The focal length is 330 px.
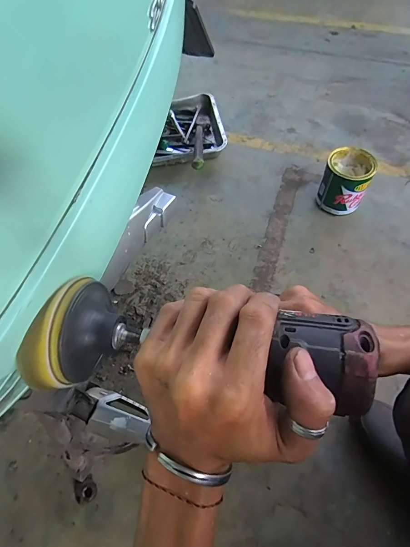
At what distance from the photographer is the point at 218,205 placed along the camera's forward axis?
0.878 m

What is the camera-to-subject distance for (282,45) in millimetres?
1328

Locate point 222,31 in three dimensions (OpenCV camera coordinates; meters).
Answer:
(0.068, -0.964, 1.329)

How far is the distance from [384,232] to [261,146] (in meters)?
0.442

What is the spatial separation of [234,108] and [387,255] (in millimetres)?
688

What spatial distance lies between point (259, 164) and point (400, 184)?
0.373 m

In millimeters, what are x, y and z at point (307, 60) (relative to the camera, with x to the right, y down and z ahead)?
(386, -800, 1254)

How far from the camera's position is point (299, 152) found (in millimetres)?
979

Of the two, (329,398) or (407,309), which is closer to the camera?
(329,398)

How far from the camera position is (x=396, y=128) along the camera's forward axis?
3.312ft

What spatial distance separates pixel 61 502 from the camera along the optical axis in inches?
21.75

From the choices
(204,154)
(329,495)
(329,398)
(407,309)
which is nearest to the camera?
(329,398)

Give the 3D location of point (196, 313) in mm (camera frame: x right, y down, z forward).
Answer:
(-5, 23, 190)

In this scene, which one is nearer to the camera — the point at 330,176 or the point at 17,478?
the point at 17,478

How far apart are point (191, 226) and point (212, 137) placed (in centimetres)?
33.9

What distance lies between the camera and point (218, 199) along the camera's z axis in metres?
0.893

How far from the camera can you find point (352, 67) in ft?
4.005

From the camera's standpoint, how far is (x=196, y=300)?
19.5cm

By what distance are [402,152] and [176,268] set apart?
0.734 metres

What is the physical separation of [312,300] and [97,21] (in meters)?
0.445

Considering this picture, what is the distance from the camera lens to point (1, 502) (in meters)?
0.548

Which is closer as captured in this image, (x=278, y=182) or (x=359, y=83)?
(x=278, y=182)

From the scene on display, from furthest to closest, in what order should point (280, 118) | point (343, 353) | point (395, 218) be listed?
1. point (280, 118)
2. point (395, 218)
3. point (343, 353)
